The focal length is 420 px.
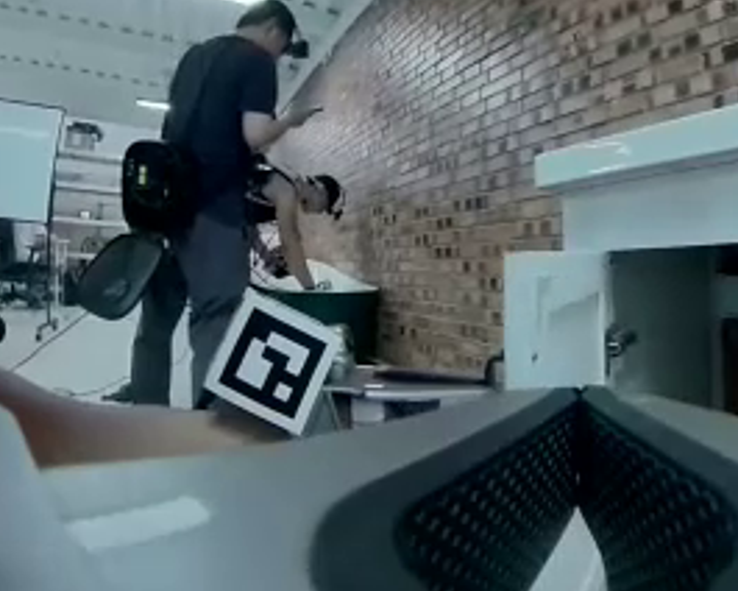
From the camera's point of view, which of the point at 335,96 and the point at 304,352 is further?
the point at 335,96

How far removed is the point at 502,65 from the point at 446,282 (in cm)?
91.1

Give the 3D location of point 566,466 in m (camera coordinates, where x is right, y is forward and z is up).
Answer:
(0.046, 0.100, -0.046)

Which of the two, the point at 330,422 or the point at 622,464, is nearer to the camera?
the point at 622,464

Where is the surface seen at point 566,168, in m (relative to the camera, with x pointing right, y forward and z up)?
(0.245, 0.485, 0.160)

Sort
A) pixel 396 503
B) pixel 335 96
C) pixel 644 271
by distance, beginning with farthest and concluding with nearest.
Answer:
pixel 335 96 > pixel 644 271 > pixel 396 503

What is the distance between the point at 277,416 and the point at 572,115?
45.48 inches

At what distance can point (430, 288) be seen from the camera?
1.930 meters

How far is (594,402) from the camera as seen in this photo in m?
0.095

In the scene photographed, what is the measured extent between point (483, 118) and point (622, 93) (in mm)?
678

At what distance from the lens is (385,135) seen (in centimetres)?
238.1

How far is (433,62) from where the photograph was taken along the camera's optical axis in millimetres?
1868

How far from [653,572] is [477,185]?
1579 millimetres

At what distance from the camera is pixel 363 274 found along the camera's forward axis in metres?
2.744

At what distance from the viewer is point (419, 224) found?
201.3 centimetres

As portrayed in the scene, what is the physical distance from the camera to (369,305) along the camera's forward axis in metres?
2.486

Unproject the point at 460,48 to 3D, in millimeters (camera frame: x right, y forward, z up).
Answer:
(323, 1629, 1058)

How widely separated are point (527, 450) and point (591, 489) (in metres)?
0.029

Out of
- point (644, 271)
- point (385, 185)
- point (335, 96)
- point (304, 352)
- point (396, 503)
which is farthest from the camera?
point (335, 96)

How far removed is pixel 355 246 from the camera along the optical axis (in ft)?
9.445

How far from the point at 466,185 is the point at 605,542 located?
5.330 feet

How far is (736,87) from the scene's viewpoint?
1.869ft
